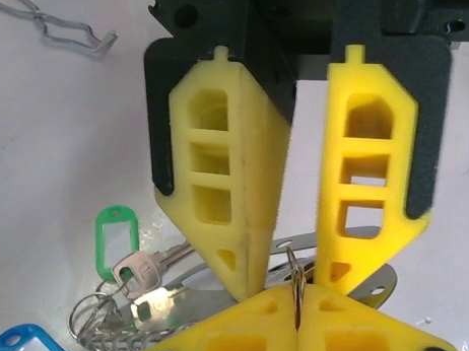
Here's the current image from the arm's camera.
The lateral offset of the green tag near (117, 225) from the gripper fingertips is 10.6 cm left.
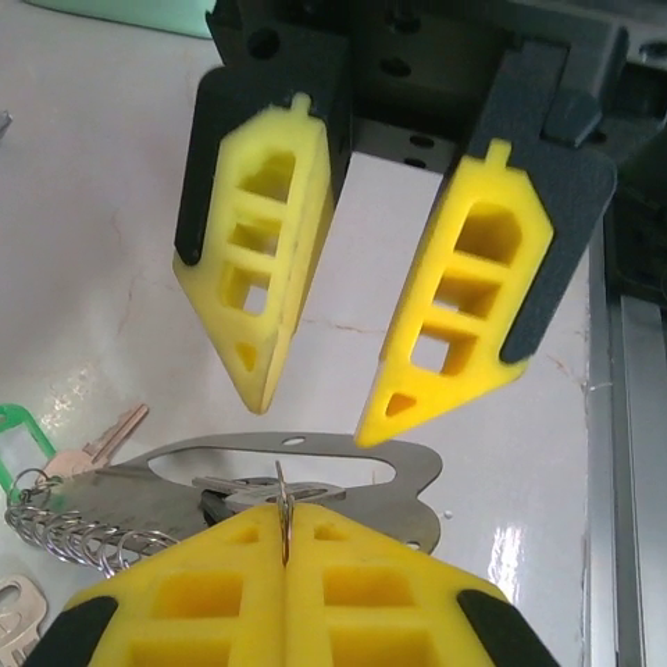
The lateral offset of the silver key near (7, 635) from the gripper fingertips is 8.8 cm left.
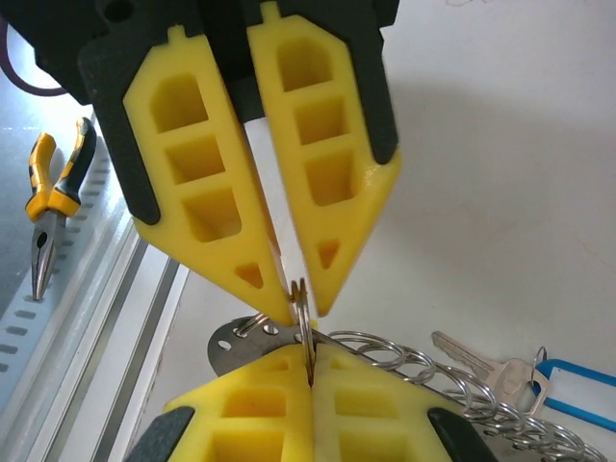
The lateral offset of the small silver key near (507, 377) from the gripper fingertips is 9.1 cm right.
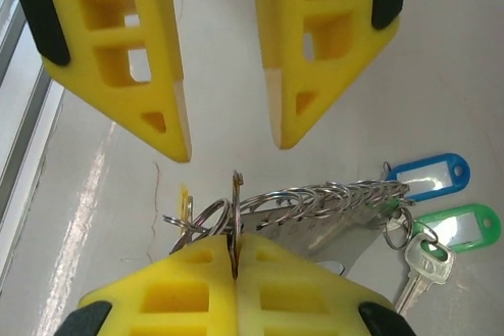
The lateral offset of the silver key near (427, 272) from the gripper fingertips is 10.1 cm right.
